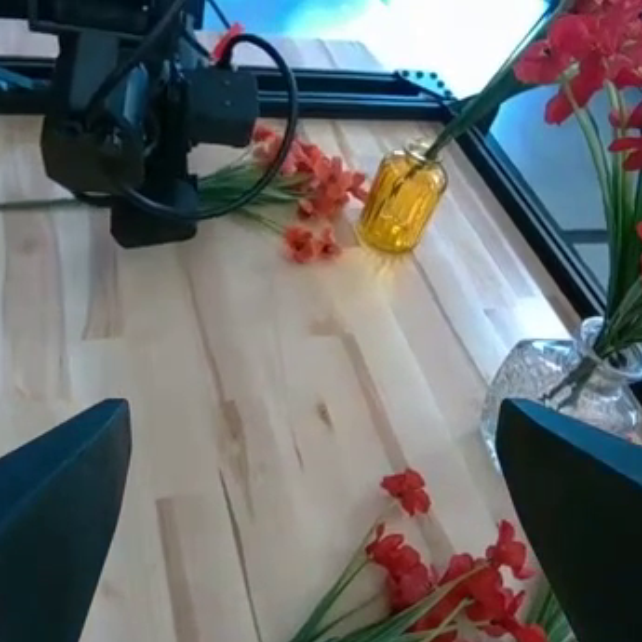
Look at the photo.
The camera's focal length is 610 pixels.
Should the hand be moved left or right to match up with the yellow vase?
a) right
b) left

a

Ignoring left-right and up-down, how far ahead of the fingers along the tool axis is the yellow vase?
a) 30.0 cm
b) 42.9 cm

b

